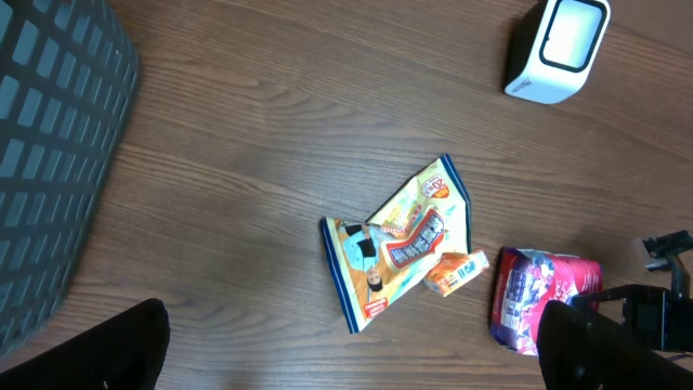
What lateral offset separates the yellow packet at (x=386, y=250) from the gripper's fingertips?
4.5 cm to the right.
Determine the axial distance between the fingertips and the yellow packet at (x=386, y=250).
27.8 cm.
